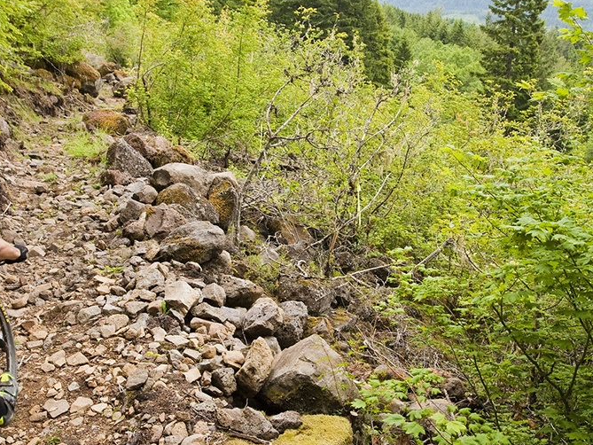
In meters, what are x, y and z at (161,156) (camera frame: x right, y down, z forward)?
(-2.71, -1.29, 10.41)

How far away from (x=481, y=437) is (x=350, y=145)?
290 inches

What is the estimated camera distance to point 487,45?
37831 mm

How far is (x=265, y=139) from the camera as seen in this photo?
951cm

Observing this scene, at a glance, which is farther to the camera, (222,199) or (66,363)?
(222,199)

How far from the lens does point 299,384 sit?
15.8 feet

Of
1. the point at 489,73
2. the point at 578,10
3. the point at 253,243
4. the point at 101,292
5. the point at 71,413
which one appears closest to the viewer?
the point at 578,10

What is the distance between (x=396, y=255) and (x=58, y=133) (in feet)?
31.3

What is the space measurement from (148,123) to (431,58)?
4858cm

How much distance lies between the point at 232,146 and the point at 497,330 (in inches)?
391

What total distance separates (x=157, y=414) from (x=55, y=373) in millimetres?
1320

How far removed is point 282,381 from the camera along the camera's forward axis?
15.9ft

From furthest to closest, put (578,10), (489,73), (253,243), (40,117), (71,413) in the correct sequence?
1. (489,73)
2. (40,117)
3. (253,243)
4. (71,413)
5. (578,10)

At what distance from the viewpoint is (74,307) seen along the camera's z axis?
19.2 ft

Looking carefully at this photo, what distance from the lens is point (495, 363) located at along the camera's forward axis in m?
4.43

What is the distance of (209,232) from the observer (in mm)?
7070

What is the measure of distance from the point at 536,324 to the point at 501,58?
35.1 meters

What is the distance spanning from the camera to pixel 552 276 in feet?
11.4

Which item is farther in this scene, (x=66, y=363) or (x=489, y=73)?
(x=489, y=73)

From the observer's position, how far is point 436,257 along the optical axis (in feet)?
26.2

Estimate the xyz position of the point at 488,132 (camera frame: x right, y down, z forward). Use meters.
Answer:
(6.97, -3.22, 19.48)

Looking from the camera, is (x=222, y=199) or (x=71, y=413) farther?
(x=222, y=199)

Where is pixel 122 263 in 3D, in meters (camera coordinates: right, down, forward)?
(-2.26, 0.55, 6.66)
